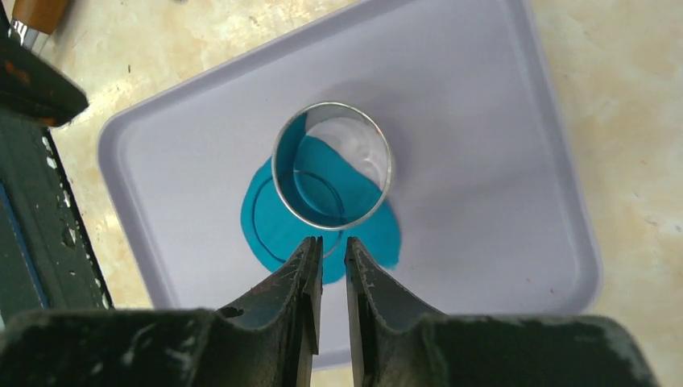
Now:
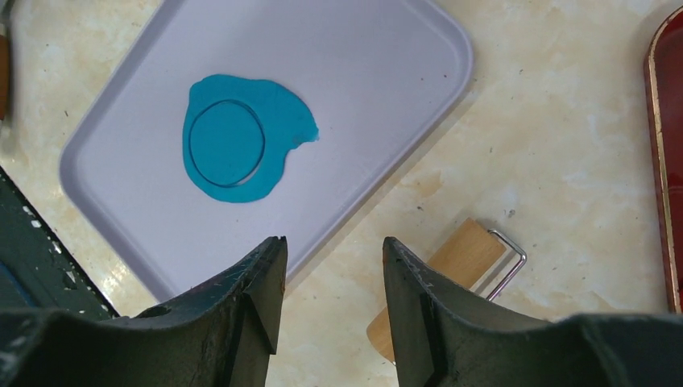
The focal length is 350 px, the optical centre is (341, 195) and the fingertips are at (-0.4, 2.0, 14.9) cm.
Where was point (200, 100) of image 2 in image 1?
[290, 158]
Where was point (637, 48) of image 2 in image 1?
out of view
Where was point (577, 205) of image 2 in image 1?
out of view
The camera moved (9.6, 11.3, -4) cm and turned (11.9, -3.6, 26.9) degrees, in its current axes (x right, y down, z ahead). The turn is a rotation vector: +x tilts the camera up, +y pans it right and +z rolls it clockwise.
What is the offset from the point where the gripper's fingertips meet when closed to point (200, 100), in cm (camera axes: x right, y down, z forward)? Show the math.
Match in image 1: (290, 158)
Lens distortion: small
With the camera's turn undone = (290, 158) rotated by (-11.9, 3.6, -26.9) degrees = (317, 250)
Shift in y = 250 - 100 = 150 px
Pixels from centre = 250 - 195 = 55 px
Depth = (focal length * move down - pixels from centre * move ahead) / shift = (350 * 11.3 - 55 * (-4)) / 150 = (3955 - (-220)) / 150 = 4175 / 150 = 27.8 cm
Right of the camera = (x - centre x) * depth / focal length = (200 - 341) * 27.8 / 350 = -11.2 cm
Down from the camera = (y - centre y) * depth / focal length = (100 - 195) * 27.8 / 350 = -7.5 cm
Offset = (right, down, depth) - fingertips = (-11.2, -7.5, 27.8) - (-0.4, 2.0, 14.9) = (-10.8, -9.5, 12.9) cm
Would the fingertips close on that exact spot? no
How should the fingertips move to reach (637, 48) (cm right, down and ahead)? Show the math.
Match in image 1: out of view, so can't triangulate
Estimated depth ≈ 21.0 cm
Right of the camera ≈ 18.0 cm
Down from the camera ≈ -9.0 cm
Offset = (right, down, depth) - fingertips = (18.0, -9.0, 21.0) - (-0.4, 2.0, 14.9) = (18.4, -11.0, 6.1) cm
Would the fingertips close on that exact spot? no
